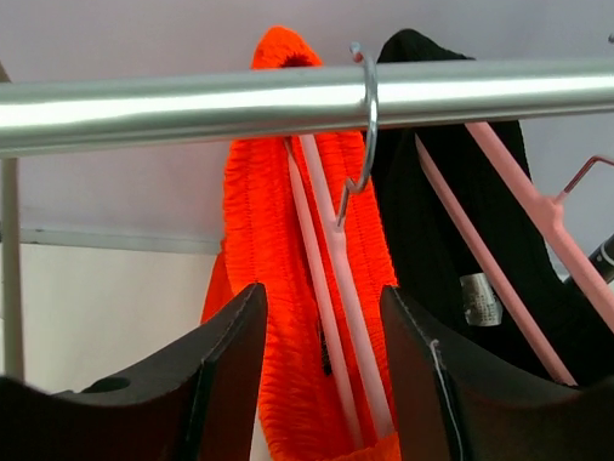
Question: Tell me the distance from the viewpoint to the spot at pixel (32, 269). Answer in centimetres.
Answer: The spot at pixel (32, 269) sits about 63.9 centimetres away.

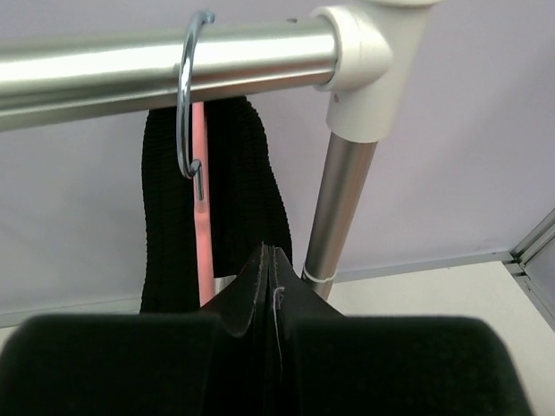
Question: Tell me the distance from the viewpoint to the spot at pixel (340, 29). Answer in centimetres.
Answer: The spot at pixel (340, 29) sits about 10.2 centimetres away.

